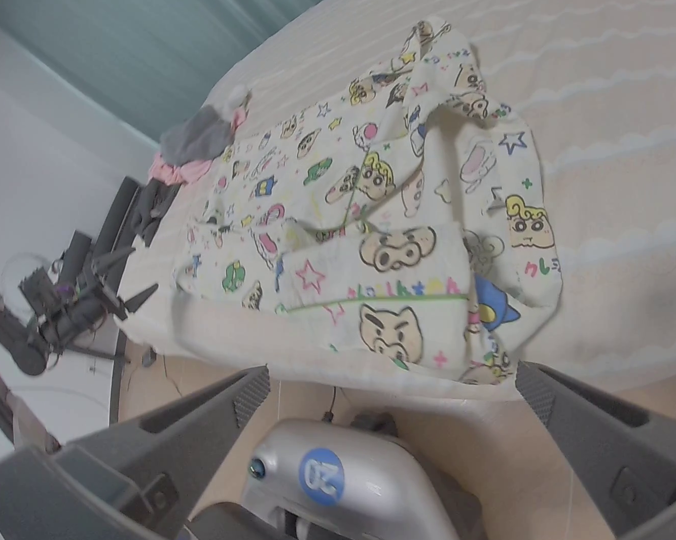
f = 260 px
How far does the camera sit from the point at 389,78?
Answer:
The point at 389,78 lies at roughly 0.286 m from the camera.
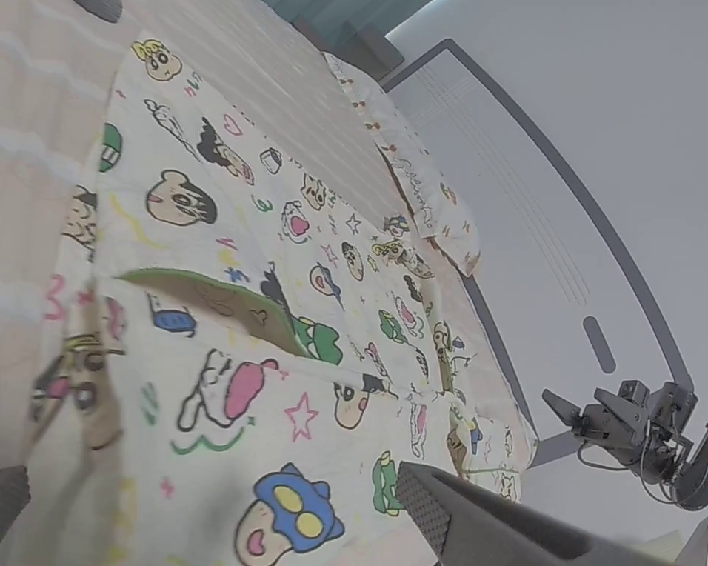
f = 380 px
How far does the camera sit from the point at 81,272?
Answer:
The point at 81,272 lies at roughly 0.122 m from the camera.
